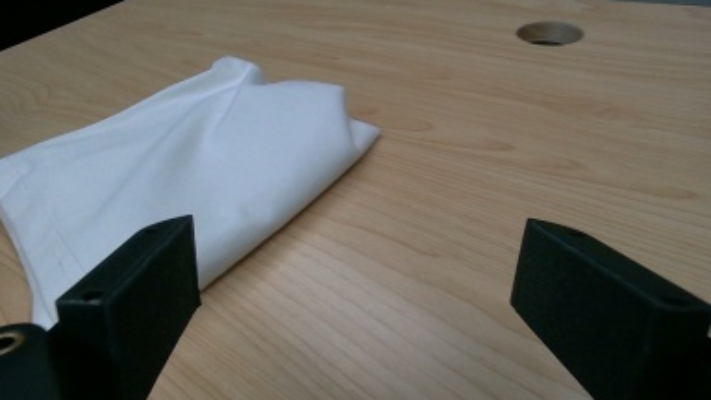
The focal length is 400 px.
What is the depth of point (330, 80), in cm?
32.0
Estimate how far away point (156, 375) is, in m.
0.078
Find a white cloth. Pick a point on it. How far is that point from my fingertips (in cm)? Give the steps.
Where the fingertips would meet: at (349, 234), depth ≈ 11.2 cm
White cloth: at (232, 147), depth ≈ 22.6 cm
Ahead = object depth - fingertip depth = 22.6 - 11.2 = 11.4 cm
Right of the fingertips ≈ -5.7 cm
Down from the fingertips ≈ -4.2 cm
Straight-line distance = √(ahead² + right² + down²) = √(11.4² + (-5.7)² + (-4.2)²) = 13.4 cm
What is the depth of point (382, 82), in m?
0.308
